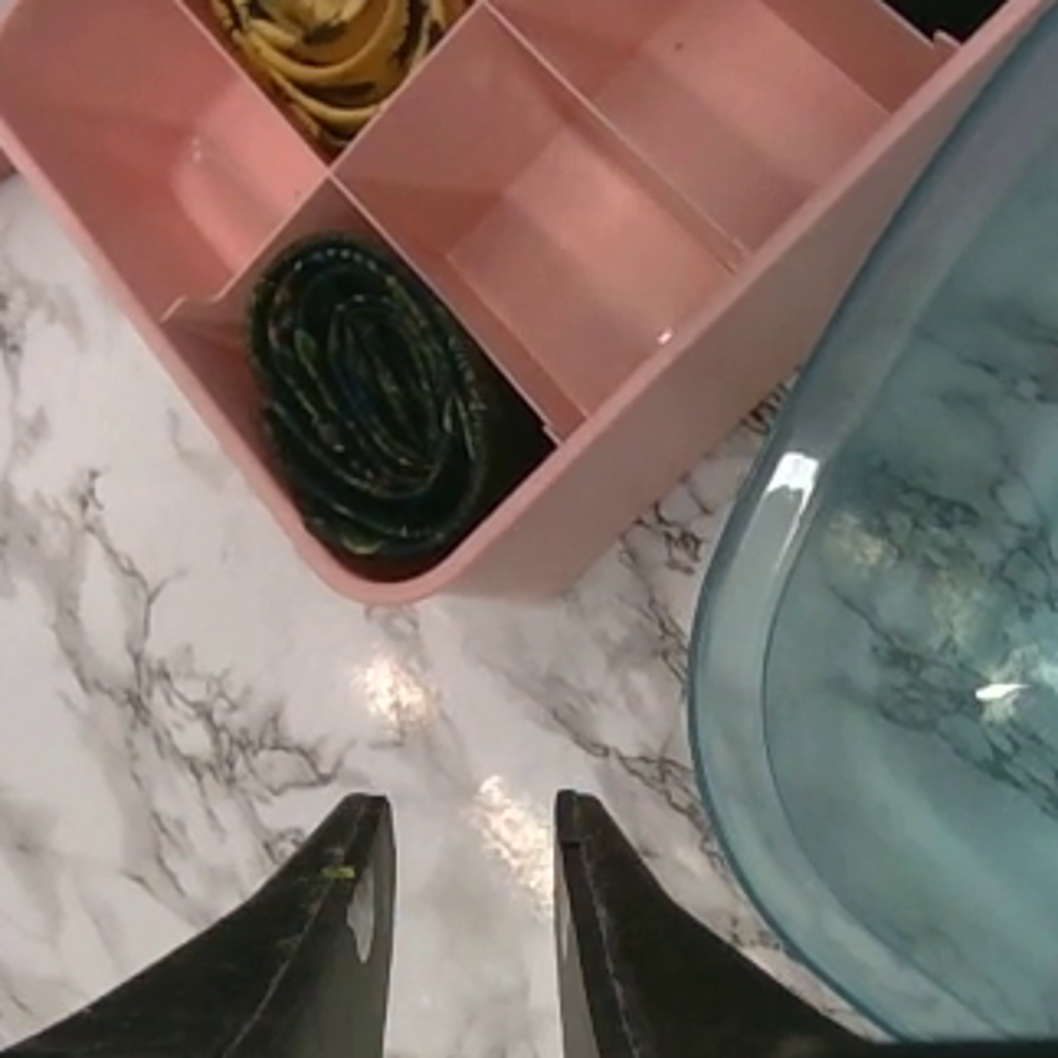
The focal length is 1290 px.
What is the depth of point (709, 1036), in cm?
7.9
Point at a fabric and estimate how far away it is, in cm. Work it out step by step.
Position in the image: (401, 437)
Edge pixels: (282, 469), (461, 325)
Span in pixels = √((461 - 282)² + (469 - 325)²) = 230 px
Real span ≈ 5.7 cm
Distance from the camera = focal length · real span / span in pixels = 1290 · 5.7 / 230 = 32.0 cm
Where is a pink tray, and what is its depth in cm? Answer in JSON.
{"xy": [650, 158], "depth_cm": 37.4}
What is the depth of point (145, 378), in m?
0.451
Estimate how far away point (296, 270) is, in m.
0.339
